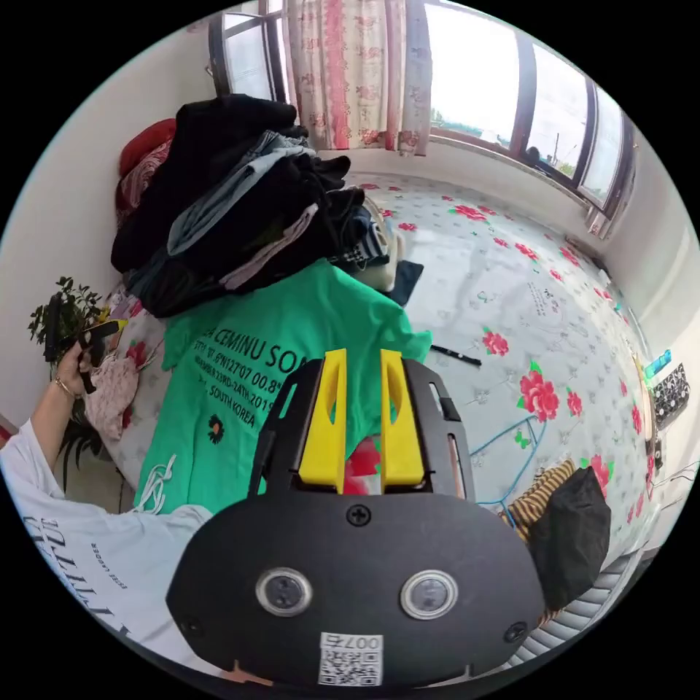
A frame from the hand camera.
pixel <217, 503> observed depth: 28.1 cm
pixel <427, 208> depth value: 81.7 cm
pixel <186, 455> depth: 32.3 cm
pixel <452, 227> depth from viewpoint: 72.0 cm
pixel <175, 267> range from camera: 37.8 cm
pixel <522, 316> or pixel <429, 217> in front: pixel <522, 316>
distance from pixel <427, 208> to pixel <452, 227>: 21.1 cm
